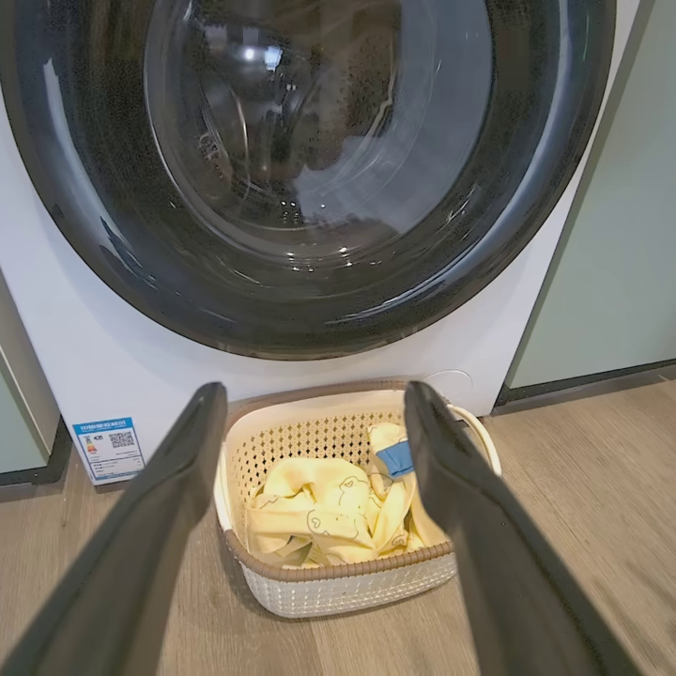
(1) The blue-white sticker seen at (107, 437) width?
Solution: 70 mm.
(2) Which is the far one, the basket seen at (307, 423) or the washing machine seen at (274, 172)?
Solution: The basket.
